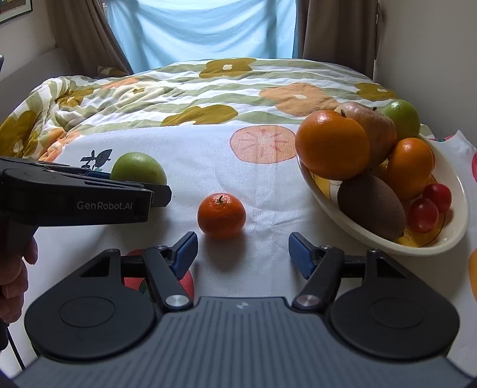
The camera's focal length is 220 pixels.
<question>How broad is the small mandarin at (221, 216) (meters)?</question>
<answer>Approx. 0.037 meters</answer>
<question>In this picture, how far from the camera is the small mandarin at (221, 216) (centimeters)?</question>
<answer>Approx. 16.0 centimeters</answer>
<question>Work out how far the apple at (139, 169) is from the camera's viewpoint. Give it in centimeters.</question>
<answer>Approx. 17.5 centimeters</answer>
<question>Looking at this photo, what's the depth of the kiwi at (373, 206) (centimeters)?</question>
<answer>Approx. 14.0 centimeters</answer>
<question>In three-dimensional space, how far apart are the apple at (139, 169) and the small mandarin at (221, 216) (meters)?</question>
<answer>Approx. 0.082 meters</answer>
